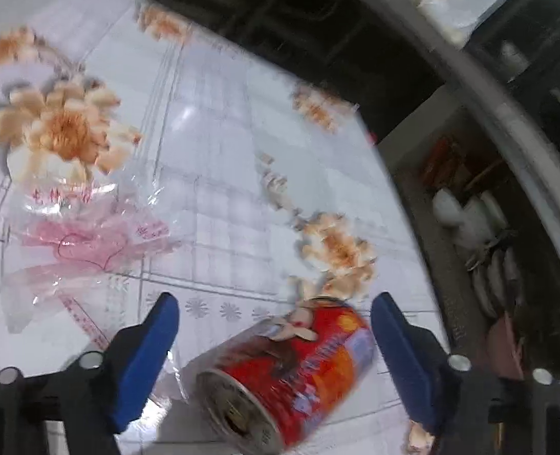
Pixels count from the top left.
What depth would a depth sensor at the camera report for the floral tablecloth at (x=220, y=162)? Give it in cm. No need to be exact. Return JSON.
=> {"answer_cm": 28}
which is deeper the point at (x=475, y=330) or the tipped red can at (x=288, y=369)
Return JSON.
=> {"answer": "point at (x=475, y=330)"}
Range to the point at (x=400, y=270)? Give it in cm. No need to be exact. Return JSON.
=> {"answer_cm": 37}
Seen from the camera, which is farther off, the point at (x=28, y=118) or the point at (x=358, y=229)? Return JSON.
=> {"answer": "point at (x=358, y=229)"}
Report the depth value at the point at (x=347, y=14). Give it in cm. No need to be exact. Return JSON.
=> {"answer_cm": 100}
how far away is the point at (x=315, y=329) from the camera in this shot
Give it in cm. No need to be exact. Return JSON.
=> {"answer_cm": 16}
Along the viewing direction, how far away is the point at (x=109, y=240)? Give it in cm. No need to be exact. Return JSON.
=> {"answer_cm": 17}
